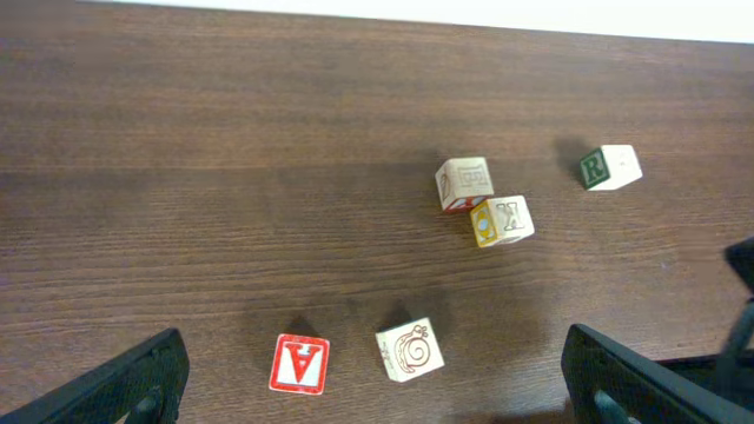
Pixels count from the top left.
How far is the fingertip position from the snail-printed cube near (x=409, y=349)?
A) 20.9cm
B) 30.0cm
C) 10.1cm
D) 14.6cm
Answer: D
